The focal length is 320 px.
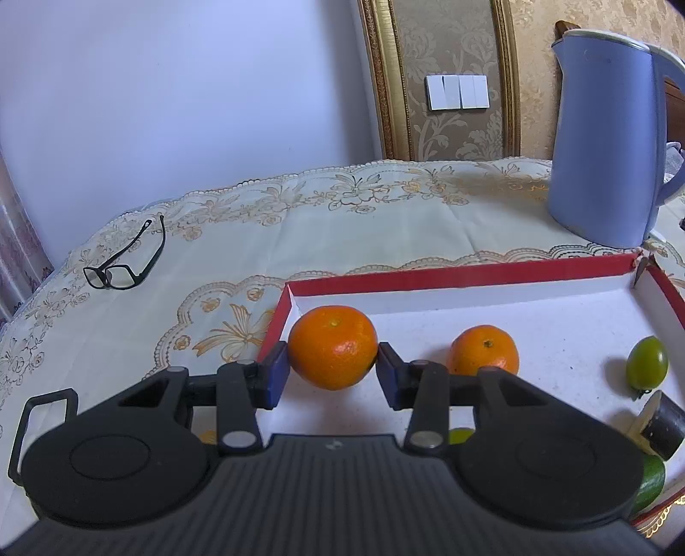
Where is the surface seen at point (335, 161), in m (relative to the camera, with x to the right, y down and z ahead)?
(0.007, -0.294, 0.824)

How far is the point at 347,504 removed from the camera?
0.044m

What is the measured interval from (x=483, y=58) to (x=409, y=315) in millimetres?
753

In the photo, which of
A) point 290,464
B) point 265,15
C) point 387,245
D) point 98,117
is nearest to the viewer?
point 290,464

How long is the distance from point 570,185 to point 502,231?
10.1 cm

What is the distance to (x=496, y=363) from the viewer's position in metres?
0.148

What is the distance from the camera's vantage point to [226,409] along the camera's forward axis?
7.1 cm

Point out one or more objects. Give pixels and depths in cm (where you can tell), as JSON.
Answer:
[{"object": "green round fruit", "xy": [646, 362]}, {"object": "red-rimmed white tray", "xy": [463, 278], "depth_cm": 21.5}]

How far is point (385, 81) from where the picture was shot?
626 mm

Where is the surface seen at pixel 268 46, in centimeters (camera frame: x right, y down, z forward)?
(-15.9, -55.4, 63.6)

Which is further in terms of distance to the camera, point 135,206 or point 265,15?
point 135,206

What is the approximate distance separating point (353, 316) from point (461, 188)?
0.336m

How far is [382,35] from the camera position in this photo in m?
0.562

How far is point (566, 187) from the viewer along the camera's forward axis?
276mm

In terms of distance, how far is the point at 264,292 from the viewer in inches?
11.28

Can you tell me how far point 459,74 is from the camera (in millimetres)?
631

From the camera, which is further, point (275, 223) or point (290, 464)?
point (275, 223)

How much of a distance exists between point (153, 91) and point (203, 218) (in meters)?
0.519
